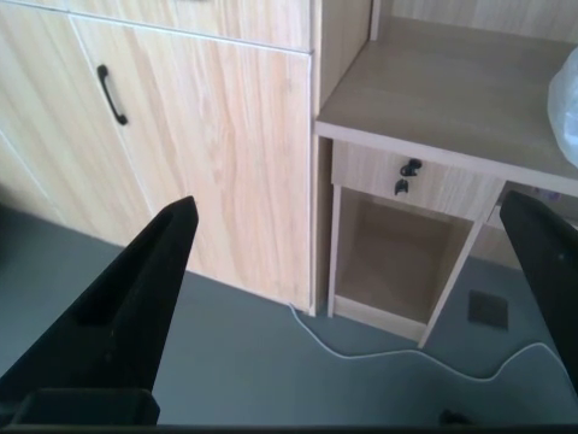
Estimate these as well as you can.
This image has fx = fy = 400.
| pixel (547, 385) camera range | 0.837 metres. |
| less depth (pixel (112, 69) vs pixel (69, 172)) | Pixel (112, 69). |
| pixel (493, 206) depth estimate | 0.554 metres. |
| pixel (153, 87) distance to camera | 0.621 metres. |
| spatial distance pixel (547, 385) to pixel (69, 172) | 1.139 metres. |
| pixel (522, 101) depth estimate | 0.575 metres. |
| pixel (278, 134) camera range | 0.596 metres. |
